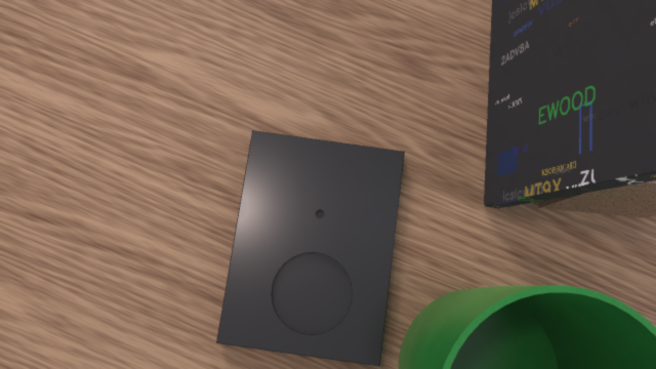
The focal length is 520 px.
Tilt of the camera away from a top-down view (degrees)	10
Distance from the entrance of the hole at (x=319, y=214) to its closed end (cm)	0.3
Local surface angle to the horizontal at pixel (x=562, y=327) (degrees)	88
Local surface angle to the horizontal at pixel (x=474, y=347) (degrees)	0
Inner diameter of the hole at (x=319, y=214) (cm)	0.4
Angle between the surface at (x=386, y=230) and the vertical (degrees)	90
